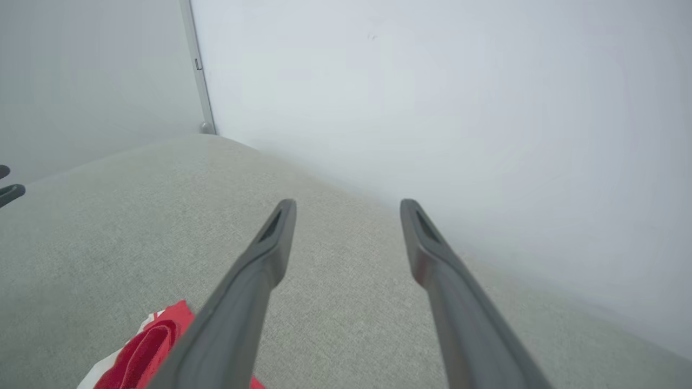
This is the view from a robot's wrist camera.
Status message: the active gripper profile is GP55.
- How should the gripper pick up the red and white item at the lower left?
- It should pinch a raised fold of the soft material and lift it gently.
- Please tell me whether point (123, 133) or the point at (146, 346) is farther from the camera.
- Farther: point (123, 133)
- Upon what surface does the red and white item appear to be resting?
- A grey, carpet-like floor
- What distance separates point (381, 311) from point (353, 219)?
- Best guess: 16.7 cm.
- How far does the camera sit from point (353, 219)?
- Its depth is about 43.1 cm.
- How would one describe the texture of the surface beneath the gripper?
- Fine and speckled
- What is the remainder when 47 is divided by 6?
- The remainder is 5.
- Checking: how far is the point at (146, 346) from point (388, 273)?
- ~25.4 cm
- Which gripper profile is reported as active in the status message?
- The active gripper profile is GP55.
